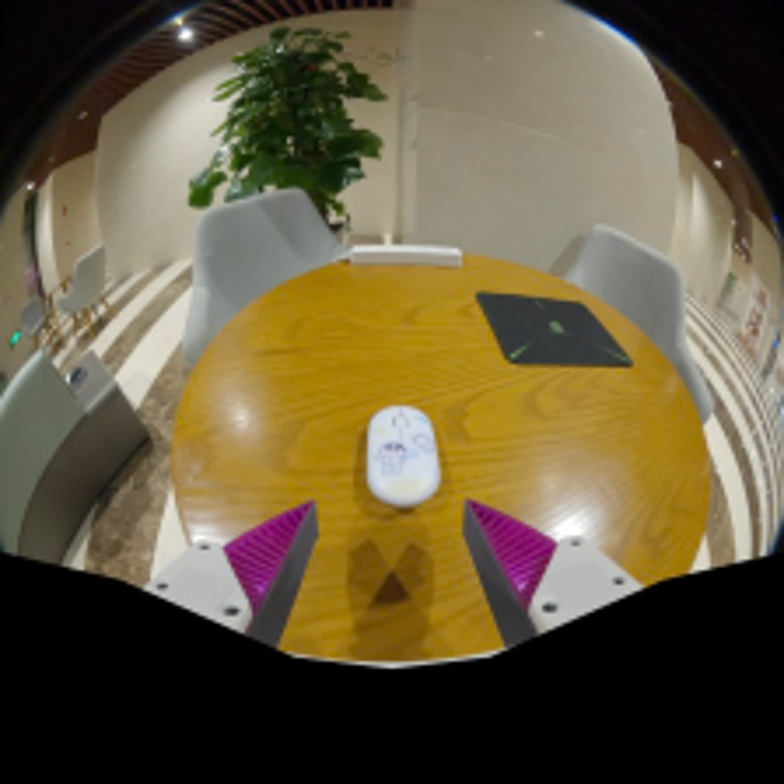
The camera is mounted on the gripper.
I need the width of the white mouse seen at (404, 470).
5.5 centimetres
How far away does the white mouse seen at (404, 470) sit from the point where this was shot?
23.9 centimetres
